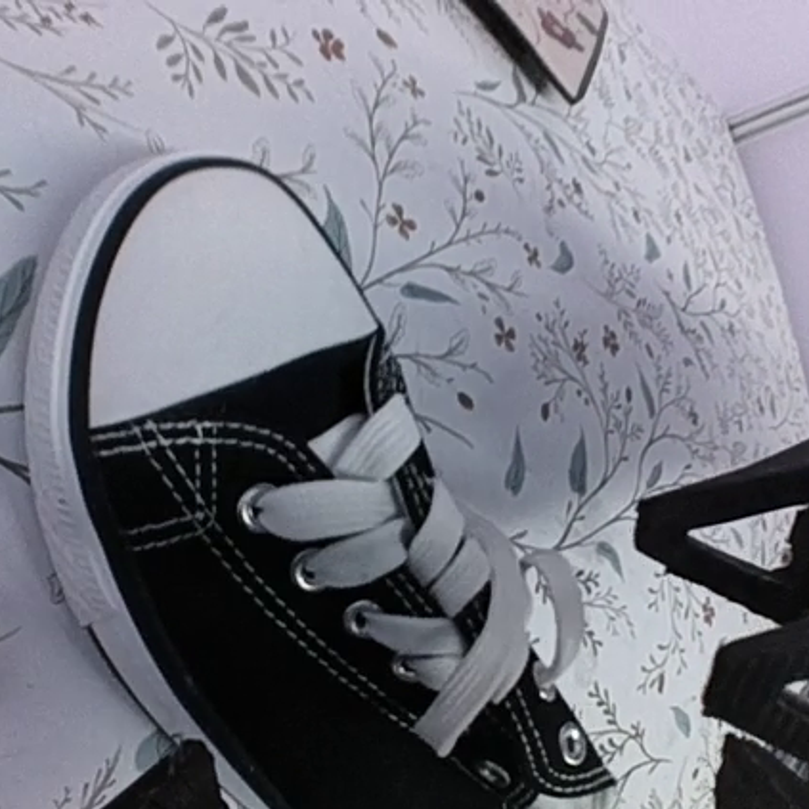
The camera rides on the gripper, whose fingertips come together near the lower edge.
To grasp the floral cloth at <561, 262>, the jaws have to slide right.
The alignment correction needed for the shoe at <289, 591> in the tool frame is 35 millimetres to the left and 10 millimetres up.
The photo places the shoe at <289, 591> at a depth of 122 millimetres.
